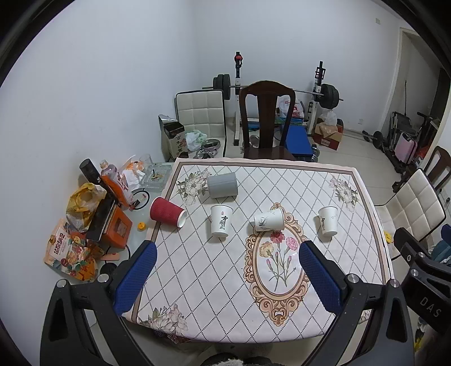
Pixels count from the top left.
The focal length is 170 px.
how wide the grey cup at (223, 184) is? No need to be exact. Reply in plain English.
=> 10 cm, roughly.
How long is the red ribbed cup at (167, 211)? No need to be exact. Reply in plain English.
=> It comes to about 13 cm.
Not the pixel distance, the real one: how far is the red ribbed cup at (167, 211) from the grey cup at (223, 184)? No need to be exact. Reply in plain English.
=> Roughly 21 cm in a straight line.
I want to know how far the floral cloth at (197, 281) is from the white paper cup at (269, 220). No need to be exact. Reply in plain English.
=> It comes to 28 cm.
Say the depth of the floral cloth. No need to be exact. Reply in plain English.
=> I'd say 44 cm.
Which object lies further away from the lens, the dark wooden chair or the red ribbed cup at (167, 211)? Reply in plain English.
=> It's the dark wooden chair.
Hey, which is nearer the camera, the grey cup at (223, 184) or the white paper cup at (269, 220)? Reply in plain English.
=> The white paper cup is closer to the camera.
